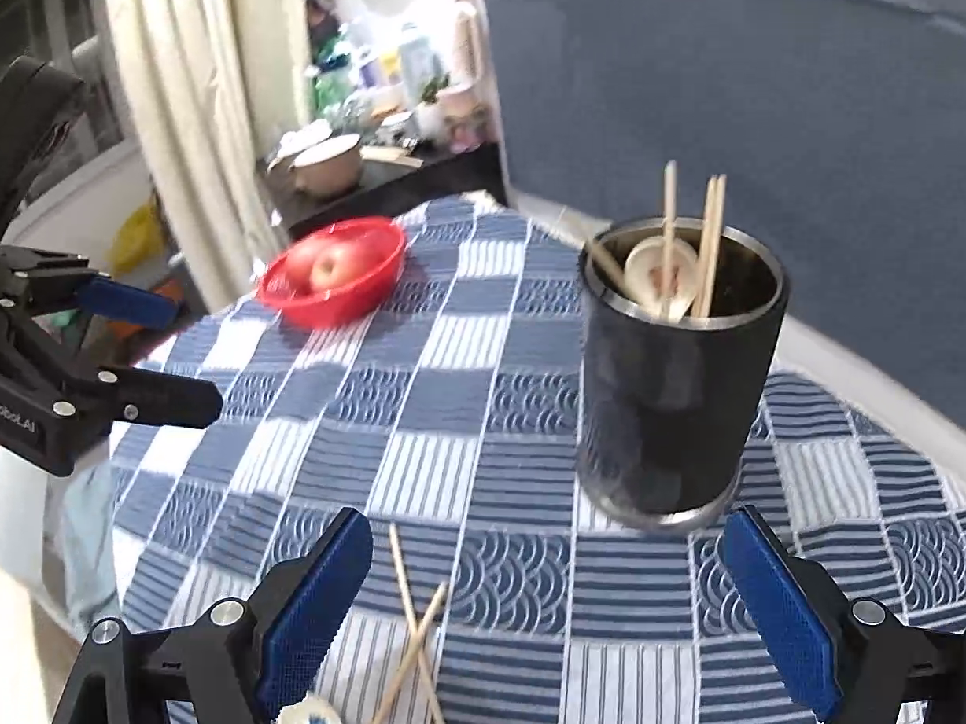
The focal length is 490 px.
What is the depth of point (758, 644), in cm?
23.0
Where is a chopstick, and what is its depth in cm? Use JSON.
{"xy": [396, 545], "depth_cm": 29.9}
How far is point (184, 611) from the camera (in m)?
0.259
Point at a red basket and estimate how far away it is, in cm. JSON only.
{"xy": [317, 311], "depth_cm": 44.4}
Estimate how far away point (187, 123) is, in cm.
76.1
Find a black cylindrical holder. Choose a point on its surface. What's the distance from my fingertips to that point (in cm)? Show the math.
Where the fingertips would meet: at (545, 515), depth ~ 12.9 cm
Black cylindrical holder: at (671, 396), depth ~ 21.7 cm
Forward = object depth - fingertip depth = 21.7 - 12.9 = 8.8 cm
Right of the fingertips ~ 5.8 cm
Down from the fingertips ~ -3.0 cm
Total distance = sqrt(forward**2 + right**2 + down**2) = sqrt(8.8**2 + 5.8**2 + (-3.0)**2) = 11.0 cm
